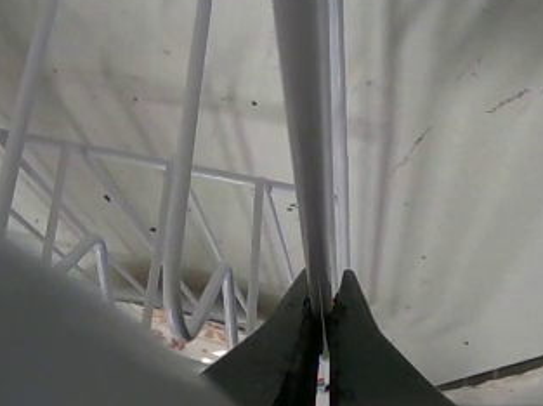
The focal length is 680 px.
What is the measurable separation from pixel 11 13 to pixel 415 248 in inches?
7.02

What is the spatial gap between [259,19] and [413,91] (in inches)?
1.83

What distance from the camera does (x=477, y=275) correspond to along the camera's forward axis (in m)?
0.301

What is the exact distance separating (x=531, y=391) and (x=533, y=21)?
38.1 cm

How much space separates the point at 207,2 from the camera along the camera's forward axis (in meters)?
0.173

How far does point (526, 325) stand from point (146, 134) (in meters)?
0.221

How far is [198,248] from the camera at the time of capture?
373mm

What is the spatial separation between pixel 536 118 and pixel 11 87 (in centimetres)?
18.1

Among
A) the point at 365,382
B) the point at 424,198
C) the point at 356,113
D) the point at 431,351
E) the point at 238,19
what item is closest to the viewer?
the point at 365,382

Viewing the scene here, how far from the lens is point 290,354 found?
95mm

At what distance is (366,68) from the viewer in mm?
185

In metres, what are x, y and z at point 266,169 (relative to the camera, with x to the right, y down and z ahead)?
(-0.001, -0.013, 0.259)

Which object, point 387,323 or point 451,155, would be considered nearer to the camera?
point 451,155

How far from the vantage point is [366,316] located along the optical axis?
111 mm

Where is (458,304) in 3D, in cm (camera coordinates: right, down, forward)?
(9.7, 5.3, 34.3)

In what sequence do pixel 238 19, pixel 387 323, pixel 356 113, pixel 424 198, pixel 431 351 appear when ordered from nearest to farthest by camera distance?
1. pixel 238 19
2. pixel 356 113
3. pixel 424 198
4. pixel 387 323
5. pixel 431 351

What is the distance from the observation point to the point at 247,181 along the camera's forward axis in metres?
0.272

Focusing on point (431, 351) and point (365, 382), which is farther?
point (431, 351)

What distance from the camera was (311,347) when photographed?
0.330 feet

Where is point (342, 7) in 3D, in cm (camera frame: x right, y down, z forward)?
(1.7, -4.7, 16.4)

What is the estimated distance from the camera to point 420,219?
263 mm

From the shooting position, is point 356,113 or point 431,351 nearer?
point 356,113

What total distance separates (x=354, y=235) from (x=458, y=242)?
46 mm
